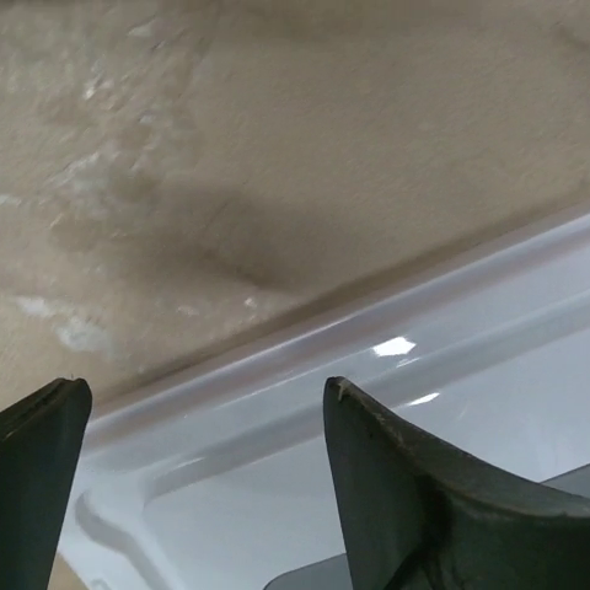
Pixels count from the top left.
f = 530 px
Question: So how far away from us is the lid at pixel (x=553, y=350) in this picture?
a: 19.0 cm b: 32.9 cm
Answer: a

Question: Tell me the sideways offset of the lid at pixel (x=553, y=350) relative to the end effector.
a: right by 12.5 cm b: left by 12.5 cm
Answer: a

